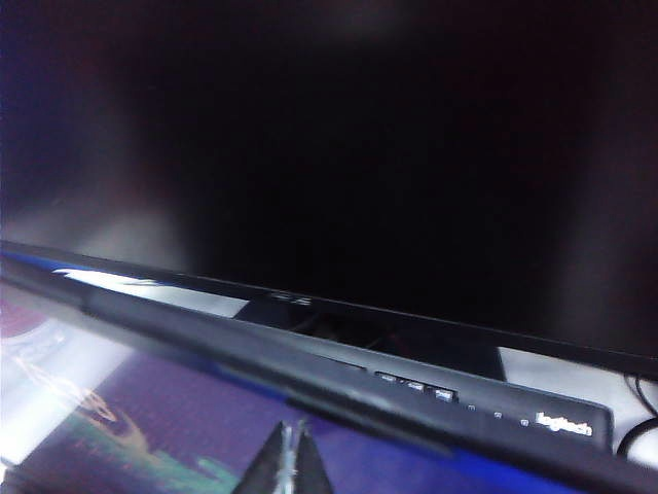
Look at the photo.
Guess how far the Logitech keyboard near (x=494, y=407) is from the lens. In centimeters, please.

29.7 centimeters

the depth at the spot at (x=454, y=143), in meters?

0.190 meters

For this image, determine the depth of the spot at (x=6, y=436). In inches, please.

14.3 inches

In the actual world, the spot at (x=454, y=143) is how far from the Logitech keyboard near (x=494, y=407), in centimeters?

18.7 centimeters

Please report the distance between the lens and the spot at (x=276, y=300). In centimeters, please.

29.7 centimeters

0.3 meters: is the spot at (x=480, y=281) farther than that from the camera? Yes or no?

no

